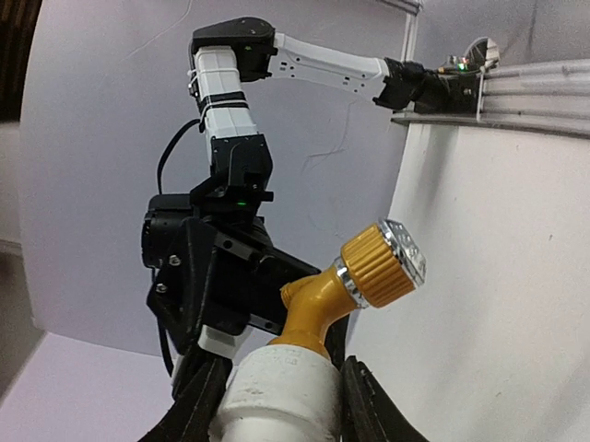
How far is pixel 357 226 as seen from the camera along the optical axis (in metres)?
0.777

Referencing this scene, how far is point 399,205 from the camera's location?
0.698 metres

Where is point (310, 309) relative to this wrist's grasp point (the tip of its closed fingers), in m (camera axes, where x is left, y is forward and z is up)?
(-0.009, 0.026, 0.015)

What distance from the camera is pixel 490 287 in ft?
1.272

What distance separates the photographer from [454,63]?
47.7 centimetres

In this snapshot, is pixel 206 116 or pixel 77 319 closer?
pixel 206 116

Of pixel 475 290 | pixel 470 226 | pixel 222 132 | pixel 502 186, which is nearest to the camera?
pixel 222 132

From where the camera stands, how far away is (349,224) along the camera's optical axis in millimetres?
773

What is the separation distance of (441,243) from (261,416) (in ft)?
1.775

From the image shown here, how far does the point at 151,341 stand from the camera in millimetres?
798

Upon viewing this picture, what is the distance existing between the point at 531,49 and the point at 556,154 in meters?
0.161

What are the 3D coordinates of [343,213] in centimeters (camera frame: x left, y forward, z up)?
(-13.7, 76.3, 0.6)

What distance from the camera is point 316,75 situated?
0.463 metres

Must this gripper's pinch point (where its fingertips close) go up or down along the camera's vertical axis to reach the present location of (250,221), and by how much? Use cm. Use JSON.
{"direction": "up", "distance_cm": 4.6}

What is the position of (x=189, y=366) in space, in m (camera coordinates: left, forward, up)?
(0.070, 0.201, -0.108)

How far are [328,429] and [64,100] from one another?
82.0 centimetres

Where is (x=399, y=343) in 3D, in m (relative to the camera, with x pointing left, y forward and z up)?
(-0.237, 0.598, -0.272)

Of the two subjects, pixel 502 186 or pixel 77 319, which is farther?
pixel 77 319

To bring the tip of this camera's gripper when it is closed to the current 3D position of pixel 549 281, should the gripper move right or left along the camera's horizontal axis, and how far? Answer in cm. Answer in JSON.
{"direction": "right", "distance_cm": 32.1}

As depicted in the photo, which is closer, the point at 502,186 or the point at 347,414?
the point at 347,414

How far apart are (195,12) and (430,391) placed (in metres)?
0.905

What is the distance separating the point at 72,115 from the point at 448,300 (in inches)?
34.83

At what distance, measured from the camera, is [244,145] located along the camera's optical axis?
1.001ft

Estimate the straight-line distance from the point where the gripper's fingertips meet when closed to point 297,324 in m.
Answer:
0.023

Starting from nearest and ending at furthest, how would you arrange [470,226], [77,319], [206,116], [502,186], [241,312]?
[241,312] → [206,116] → [502,186] → [470,226] → [77,319]

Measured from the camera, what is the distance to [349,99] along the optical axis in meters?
0.689

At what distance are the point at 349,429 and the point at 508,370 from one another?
1.311 ft
